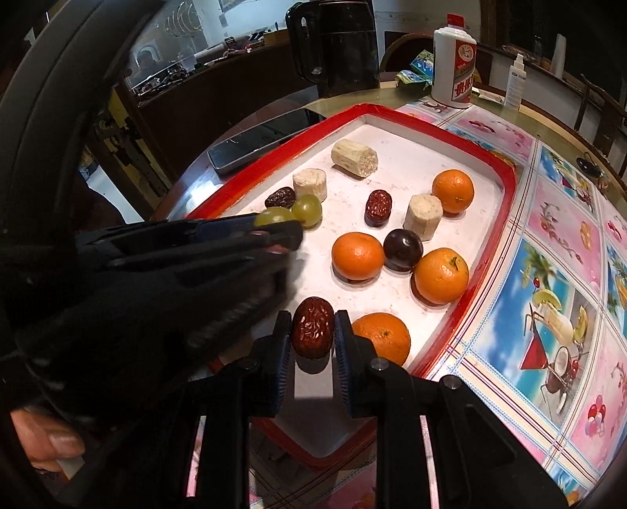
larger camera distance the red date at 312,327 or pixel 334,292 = pixel 334,292
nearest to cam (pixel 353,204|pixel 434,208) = pixel 434,208
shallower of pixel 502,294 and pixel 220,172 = pixel 502,294
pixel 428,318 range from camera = 140 mm
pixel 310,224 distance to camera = 181 mm
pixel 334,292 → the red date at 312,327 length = 53 mm
